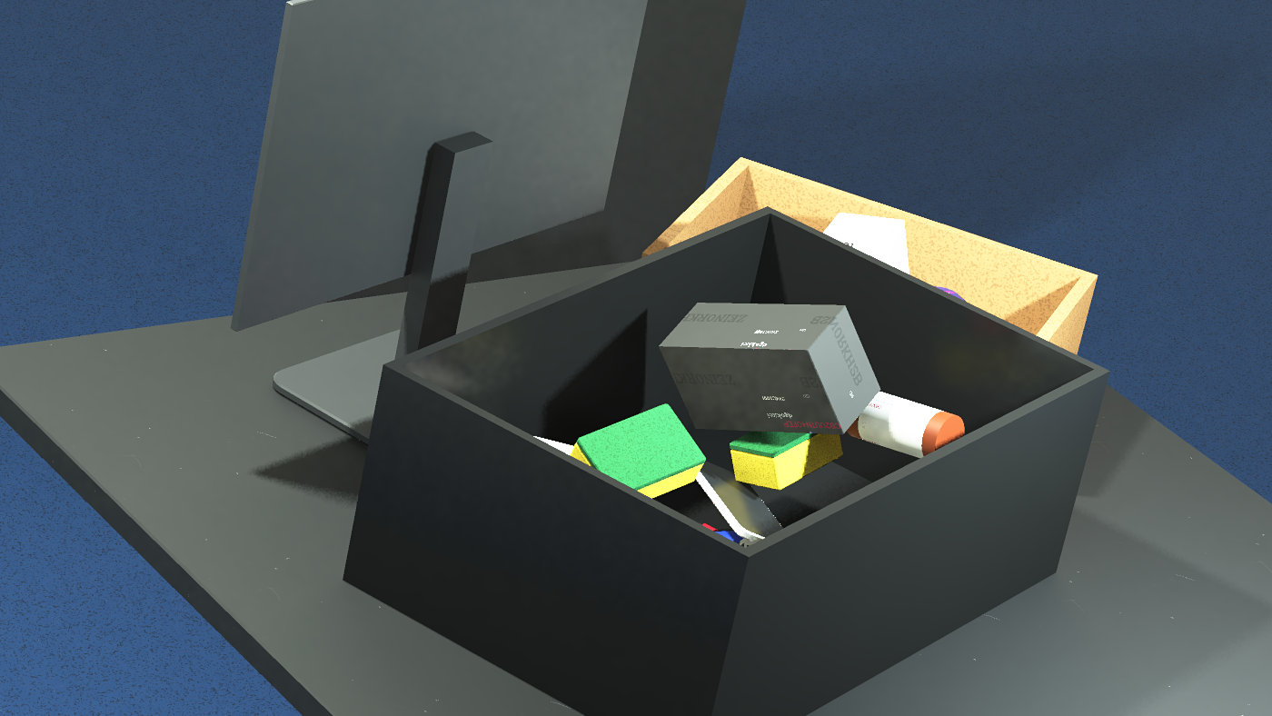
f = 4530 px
As far as I can tell, the bottle near (906, 425) is 4.17 metres from the camera.
The depth at the phone near (738, 503) is 4.19 metres.
Measured from the camera, the monitor near (422, 161) is 4.27 metres away.
Relative to the camera, point (1055, 621) sits at a depth of 4.26 metres.
The sponge near (781, 456) appears at a camera distance of 4.21 metres.
